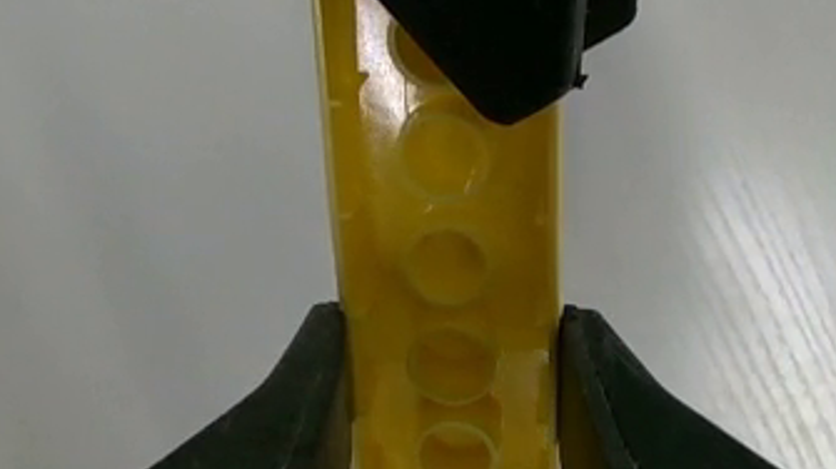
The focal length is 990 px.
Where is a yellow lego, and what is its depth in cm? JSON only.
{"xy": [445, 198], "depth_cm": 13.4}
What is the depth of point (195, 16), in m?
0.342
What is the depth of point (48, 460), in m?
0.354
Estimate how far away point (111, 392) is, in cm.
35.0
